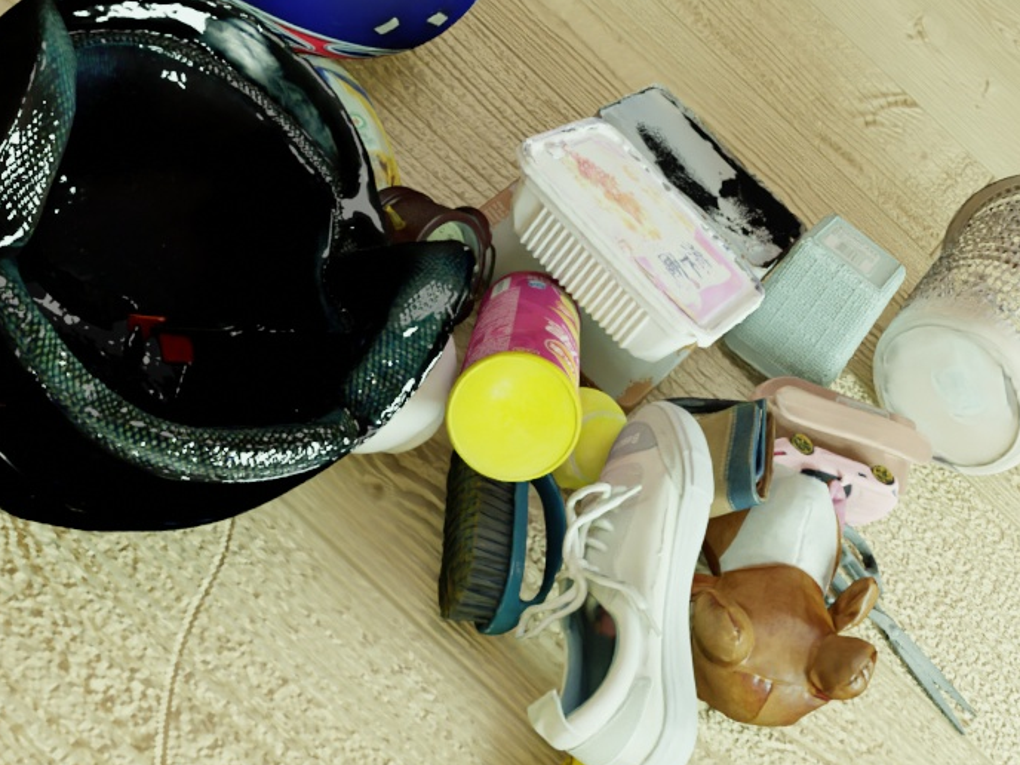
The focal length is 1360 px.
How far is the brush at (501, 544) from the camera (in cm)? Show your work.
Edge pixels: (492, 479), (492, 635)
Physical span across the line of sight ~ 9.2 cm
Span in pixels = 635 - 479 = 156 px
Distance = focal length * physical span / span in pixels = 1360 * 9.2 / 156 = 80.2 cm
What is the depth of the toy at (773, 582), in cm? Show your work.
Edge pixels: (784, 469), (784, 726)
Physical span across the line of sight ~ 16.4 cm
Span in pixels = 726 - 469 = 257 px
Distance = focal length * physical span / span in pixels = 1360 * 16.4 / 257 = 86.8 cm
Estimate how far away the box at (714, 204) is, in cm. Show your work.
Edge pixels: (588, 384), (777, 197)
Physical span across the line of sight ~ 19.7 cm
Span in pixels = sqrt((777 - 588)**2 + (384 - 197)**2) = 266 px
Distance = focal length * physical span / span in pixels = 1360 * 19.7 / 266 = 100.7 cm
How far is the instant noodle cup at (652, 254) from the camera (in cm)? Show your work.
Edge pixels: (527, 139), (716, 341)
Physical span across the line of sight ~ 18.3 cm
Span in pixels = sqrt((716 - 527)**2 + (341 - 139)**2) = 277 px
Distance = focal length * physical span / span in pixels = 1360 * 18.3 / 277 = 89.8 cm
